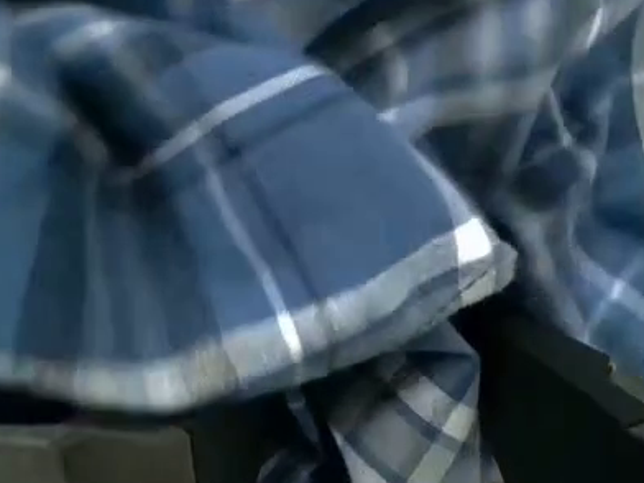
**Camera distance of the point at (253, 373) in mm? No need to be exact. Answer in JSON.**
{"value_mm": 69}

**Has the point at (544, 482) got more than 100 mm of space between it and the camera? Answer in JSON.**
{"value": false}

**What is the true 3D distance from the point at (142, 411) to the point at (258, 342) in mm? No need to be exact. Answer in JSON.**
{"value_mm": 16}

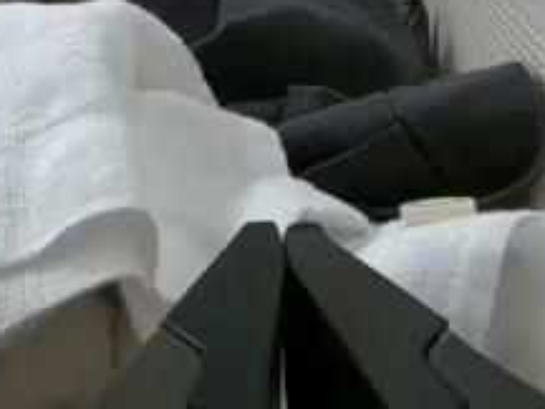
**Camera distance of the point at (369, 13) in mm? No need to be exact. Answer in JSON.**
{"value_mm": 357}

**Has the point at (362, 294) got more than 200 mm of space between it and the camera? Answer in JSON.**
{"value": false}

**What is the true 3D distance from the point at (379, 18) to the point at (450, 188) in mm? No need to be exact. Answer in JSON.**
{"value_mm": 117}

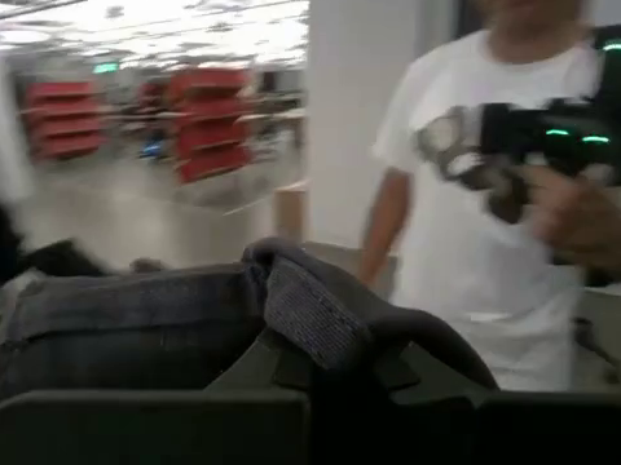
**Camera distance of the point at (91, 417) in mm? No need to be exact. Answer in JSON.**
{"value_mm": 33}

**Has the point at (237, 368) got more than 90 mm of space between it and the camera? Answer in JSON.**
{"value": false}

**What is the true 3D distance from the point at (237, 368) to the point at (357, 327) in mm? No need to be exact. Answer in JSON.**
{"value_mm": 25}

